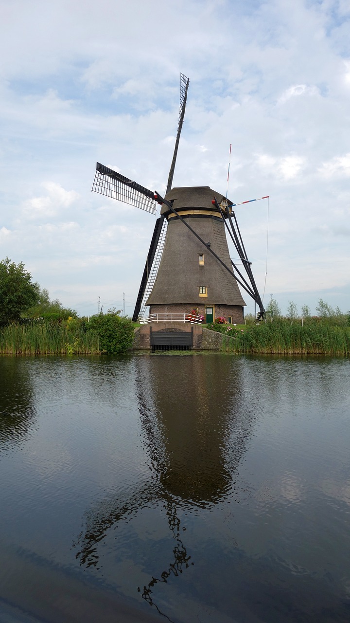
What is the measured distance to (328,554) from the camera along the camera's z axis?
341cm

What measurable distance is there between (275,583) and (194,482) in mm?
1844

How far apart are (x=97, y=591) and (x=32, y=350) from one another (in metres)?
19.2

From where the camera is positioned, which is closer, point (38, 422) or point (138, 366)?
point (38, 422)

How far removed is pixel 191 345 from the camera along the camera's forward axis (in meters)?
22.8

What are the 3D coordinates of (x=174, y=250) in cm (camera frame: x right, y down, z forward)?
(-1, -369, 2639)

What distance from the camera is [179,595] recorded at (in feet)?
9.69

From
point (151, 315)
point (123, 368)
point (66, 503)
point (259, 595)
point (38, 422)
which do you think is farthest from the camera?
point (151, 315)

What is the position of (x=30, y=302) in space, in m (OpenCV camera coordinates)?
(-8.47, -0.53, 25.44)

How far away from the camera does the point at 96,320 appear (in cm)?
2153

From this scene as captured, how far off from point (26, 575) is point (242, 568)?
1.60 m

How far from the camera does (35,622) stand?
2.72 meters

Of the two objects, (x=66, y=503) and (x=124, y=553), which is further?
(x=66, y=503)

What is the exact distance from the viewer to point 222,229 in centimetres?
2717

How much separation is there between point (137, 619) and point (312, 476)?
294cm

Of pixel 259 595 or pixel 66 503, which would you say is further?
pixel 66 503

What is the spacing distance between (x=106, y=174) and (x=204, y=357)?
37.6 feet

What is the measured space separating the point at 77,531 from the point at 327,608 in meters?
2.08

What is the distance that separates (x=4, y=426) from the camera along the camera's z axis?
738 cm

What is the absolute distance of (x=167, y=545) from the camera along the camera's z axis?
11.5 feet

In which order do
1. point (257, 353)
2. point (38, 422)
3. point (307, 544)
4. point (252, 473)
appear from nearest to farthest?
point (307, 544) → point (252, 473) → point (38, 422) → point (257, 353)

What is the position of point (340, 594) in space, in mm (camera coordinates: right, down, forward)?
(1137, 1939, 2973)

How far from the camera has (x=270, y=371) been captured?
1405 centimetres
